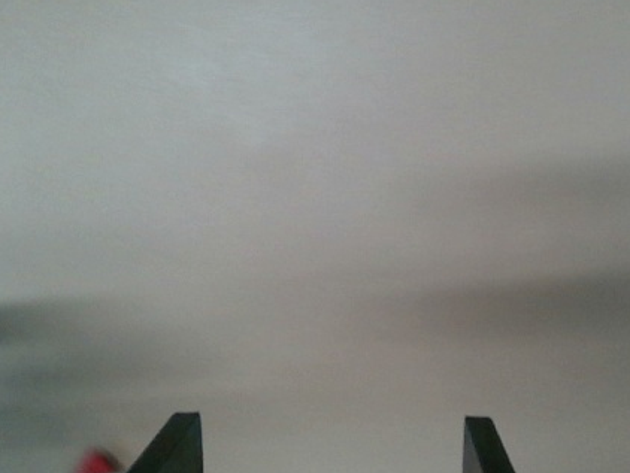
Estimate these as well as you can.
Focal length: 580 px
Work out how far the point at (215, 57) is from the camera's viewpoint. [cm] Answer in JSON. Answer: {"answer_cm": 37.6}
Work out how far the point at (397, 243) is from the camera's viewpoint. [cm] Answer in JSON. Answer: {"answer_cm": 37.5}
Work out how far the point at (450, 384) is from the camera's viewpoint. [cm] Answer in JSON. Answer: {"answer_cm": 38.9}
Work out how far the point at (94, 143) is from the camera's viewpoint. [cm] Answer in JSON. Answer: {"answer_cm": 40.9}
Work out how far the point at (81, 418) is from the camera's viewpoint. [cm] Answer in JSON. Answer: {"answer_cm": 46.6}
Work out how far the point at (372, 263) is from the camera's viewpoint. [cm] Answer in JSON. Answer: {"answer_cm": 38.2}
